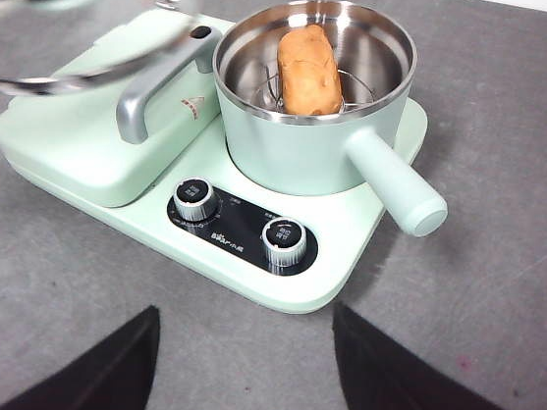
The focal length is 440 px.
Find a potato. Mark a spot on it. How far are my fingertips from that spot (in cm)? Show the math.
Where the fingertips would meet: pixel (247, 319), depth ≈ 12.3 cm
Potato: pixel (309, 70), depth ≈ 34.8 cm
Ahead = object depth - fingertip depth = 34.8 - 12.3 = 22.5 cm
Right of the fingertips ≈ 5.1 cm
Down from the fingertips ≈ -14.2 cm
Total distance = sqrt(ahead^2 + right^2 + down^2) = sqrt(22.5^2 + 5.1^2 + (-14.2)^2) = 27.1 cm
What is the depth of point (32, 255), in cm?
42.7
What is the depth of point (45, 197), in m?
0.472
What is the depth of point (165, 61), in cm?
38.5
